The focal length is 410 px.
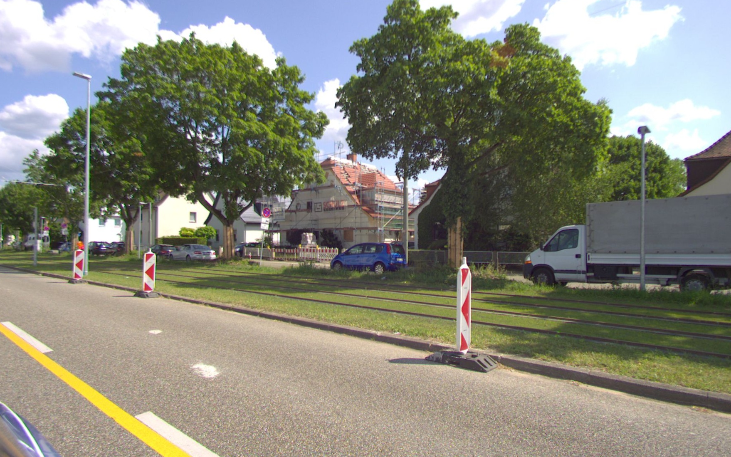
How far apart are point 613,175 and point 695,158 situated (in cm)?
747

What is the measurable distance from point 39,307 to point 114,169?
31978mm

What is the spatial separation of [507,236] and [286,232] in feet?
83.5

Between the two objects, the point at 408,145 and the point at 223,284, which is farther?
the point at 408,145

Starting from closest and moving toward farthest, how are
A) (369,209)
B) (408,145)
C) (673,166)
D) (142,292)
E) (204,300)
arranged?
1. (204,300)
2. (142,292)
3. (408,145)
4. (369,209)
5. (673,166)

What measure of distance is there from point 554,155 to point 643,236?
3.57 meters

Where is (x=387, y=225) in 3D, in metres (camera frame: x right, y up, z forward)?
(2.04, 0.29, 39.43)

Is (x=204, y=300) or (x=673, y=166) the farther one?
(x=673, y=166)

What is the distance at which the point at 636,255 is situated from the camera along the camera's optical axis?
12533 millimetres

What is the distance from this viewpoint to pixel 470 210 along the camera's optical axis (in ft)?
54.4

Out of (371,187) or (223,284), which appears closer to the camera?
(223,284)

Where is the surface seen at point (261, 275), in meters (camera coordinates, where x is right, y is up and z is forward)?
(-5.04, -2.19, 19.93)

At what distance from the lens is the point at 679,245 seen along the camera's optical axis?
11.9m

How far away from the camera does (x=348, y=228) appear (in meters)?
38.8

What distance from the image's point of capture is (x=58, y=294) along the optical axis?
38.3 feet

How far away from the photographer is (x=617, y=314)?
887 centimetres

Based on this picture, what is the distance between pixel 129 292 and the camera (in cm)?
1209

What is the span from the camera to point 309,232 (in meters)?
40.8

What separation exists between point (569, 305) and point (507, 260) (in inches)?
561

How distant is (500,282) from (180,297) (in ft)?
32.7

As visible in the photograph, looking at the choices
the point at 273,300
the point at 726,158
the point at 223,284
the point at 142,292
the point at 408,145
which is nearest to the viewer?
the point at 273,300

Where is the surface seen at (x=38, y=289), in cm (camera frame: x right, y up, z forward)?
(-1054, -191, 1316)

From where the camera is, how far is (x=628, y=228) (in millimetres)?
12704
